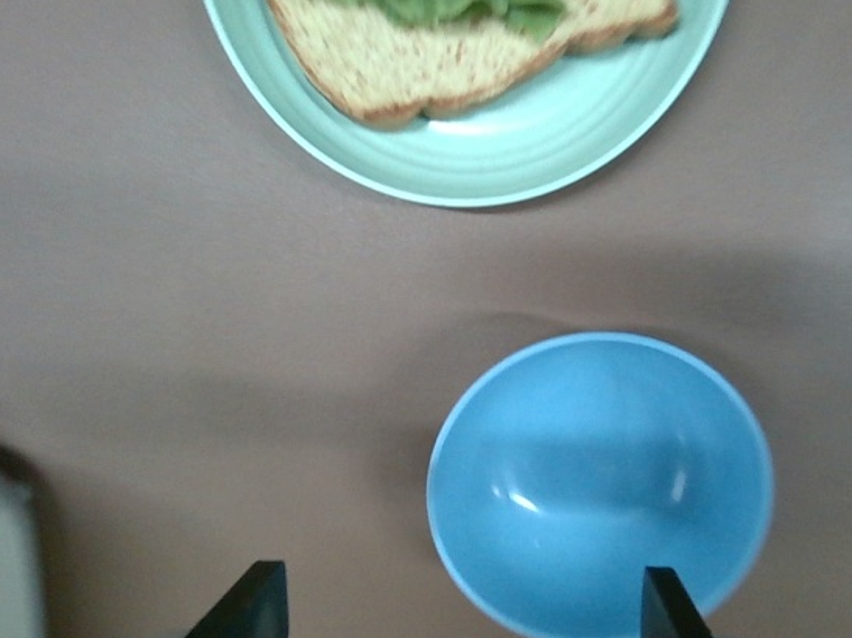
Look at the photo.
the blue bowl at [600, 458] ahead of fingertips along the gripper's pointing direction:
0.12 meters
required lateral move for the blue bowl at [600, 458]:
right
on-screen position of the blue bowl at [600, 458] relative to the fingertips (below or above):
above
